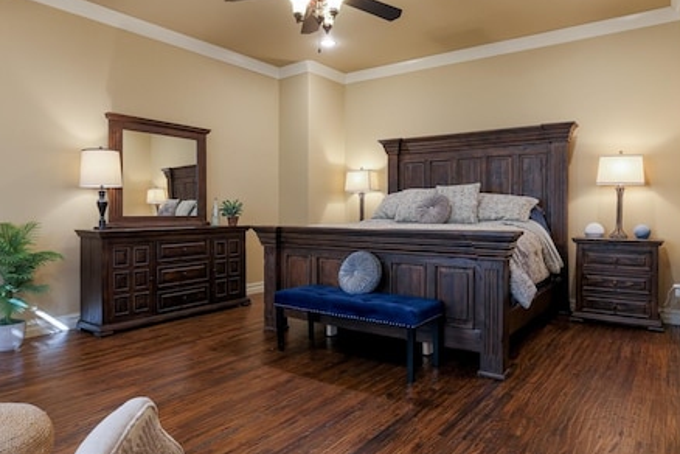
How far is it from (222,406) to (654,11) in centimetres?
484

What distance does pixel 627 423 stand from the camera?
7.25 feet

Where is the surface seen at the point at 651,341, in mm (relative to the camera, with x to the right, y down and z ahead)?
(2411, 879, 3556)

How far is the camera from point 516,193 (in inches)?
187

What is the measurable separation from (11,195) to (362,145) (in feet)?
12.8

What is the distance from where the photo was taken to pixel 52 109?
3.93 m

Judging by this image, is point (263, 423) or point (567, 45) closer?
point (263, 423)

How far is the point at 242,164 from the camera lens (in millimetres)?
5582

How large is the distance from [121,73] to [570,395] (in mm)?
4488

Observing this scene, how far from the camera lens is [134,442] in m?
1.05

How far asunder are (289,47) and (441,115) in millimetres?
1936

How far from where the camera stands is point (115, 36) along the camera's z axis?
431 centimetres

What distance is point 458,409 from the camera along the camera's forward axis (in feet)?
7.86

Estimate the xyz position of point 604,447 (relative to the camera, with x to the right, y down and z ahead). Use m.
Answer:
(1.15, 0.95, 2.01)

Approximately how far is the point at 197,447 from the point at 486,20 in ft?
14.0

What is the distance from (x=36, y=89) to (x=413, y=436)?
392 centimetres

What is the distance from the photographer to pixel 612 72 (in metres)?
4.37

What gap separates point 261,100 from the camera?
5.78 meters

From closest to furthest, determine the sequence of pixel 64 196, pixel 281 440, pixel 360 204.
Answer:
pixel 281 440, pixel 64 196, pixel 360 204

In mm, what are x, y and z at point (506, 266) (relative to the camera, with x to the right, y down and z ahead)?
(1026, 240, 2820)

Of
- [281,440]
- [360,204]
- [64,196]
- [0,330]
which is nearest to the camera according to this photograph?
[281,440]

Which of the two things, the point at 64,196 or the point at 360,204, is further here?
the point at 360,204

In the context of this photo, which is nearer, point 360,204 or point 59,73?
point 59,73
